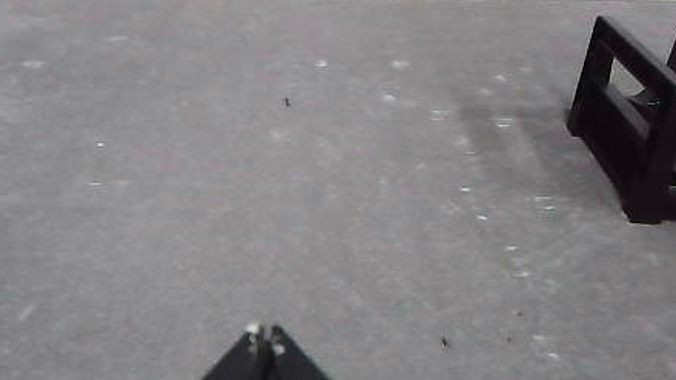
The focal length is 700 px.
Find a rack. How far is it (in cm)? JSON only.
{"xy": [662, 131], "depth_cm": 37.0}
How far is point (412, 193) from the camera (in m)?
0.41
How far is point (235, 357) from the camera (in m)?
0.12
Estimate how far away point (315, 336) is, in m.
0.31
